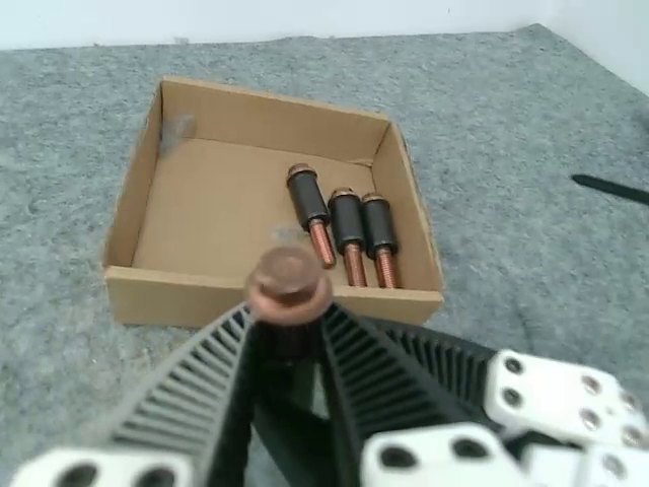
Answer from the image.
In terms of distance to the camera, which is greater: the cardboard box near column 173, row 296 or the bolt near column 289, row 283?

the cardboard box

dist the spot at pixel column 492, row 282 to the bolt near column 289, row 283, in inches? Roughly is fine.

9 in

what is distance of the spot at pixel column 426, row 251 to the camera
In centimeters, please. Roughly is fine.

26 cm

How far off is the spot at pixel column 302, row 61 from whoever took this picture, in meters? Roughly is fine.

0.44 m

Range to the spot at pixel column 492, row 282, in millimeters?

311 mm

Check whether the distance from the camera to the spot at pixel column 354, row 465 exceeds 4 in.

no

